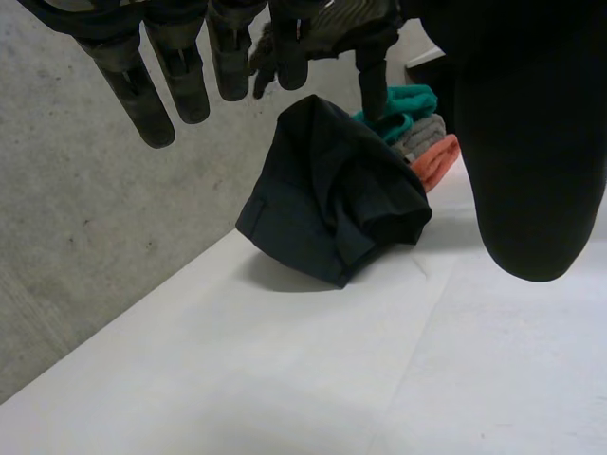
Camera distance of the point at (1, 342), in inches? It's about 20.9 inches away.
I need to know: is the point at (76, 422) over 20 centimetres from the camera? yes
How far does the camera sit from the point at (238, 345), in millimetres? Roughly 417 millimetres from the viewpoint.
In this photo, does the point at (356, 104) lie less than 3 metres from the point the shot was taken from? yes
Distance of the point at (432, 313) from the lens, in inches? It's 13.6 inches away.
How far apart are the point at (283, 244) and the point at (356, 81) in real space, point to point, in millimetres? Estimated: 1042 millimetres.
